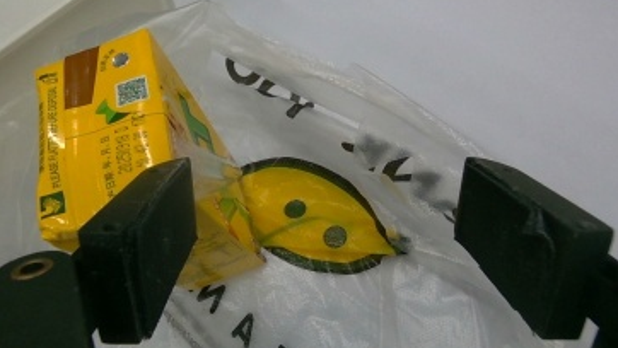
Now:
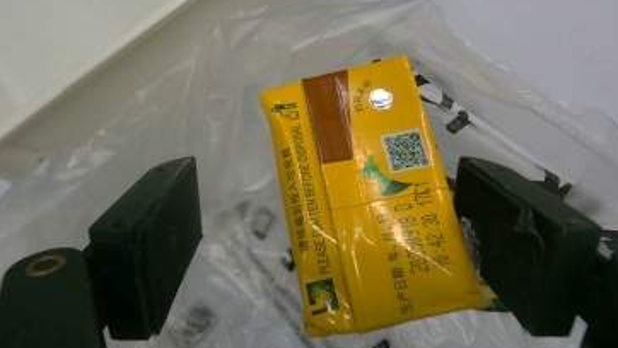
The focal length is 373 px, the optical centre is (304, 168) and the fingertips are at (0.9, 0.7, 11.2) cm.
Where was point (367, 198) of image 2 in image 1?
[95, 128]
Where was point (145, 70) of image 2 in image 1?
[3, 92]
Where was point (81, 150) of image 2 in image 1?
out of view
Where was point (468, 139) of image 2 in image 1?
[308, 121]
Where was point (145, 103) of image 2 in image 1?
[2, 118]
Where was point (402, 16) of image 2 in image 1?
[189, 15]
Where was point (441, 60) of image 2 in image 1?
[242, 50]
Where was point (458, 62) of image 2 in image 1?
[252, 47]
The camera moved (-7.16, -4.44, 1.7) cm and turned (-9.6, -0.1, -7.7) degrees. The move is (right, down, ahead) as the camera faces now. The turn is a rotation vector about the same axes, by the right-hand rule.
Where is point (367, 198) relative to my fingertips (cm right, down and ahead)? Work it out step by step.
Match in image 1: (95, 128)
Lens distortion: small
Without the rotation = (95, 128) rotated by (9.6, 0.1, 7.7) degrees = (99, 34)
Disparity in x = 99 - 367 = -268 px
Pixels from centre = 99 - 304 = -205 px
Depth = (focal length * move right - pixels from centre * move ahead) / disparity = (373 * (-7.16) - (-205) * 1.7) / (-268) = (-2670.68 - (-348.5)) / (-268) = -2322.18 / (-268) = 8.7 cm
Right of the camera = (x - centre x) * depth / focal length = (367 - 304) * 8.7 / 373 = 1.5 cm
Down from the camera = (y - centre y) * depth / focal length = (198 - 168) * 8.7 / 373 = 0.7 cm
From the fingertips = (right, down, depth) - fingertips = (1.5, 0.7, 8.7) - (0.9, 0.7, 11.2) = (0.6, 0.0, -2.5) cm
Between the fingers? yes
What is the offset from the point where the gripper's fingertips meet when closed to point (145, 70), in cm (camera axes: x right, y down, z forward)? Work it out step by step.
Match in image 1: (3, 92)
Lens distortion: small
Without the rotation = (3, 92) rotated by (9.6, 0.1, 7.7) degrees = (4, -19)
Disparity in x = 4 - 145 = -141 px
Pixels from centre = 4 - 304 = -300 px
Depth = (focal length * move right - pixels from centre * move ahead) / disparity = (373 * (-7.16) - (-300) * 1.7) / (-141) = (-2670.68 - (-510)) / (-141) = -2160.68 / (-141) = 15.3 cm
Right of the camera = (x - centre x) * depth / focal length = (145 - 304) * 15.3 / 373 = -6.5 cm
Down from the camera = (y - centre y) * depth / focal length = (70 - 168) * 15.3 / 373 = -4.0 cm
From the fingertips = (right, down, depth) - fingertips = (-6.5, -4.0, 15.3) - (0.9, 0.7, 11.2) = (-7.4, -4.7, 4.1) cm
Between the fingers? no
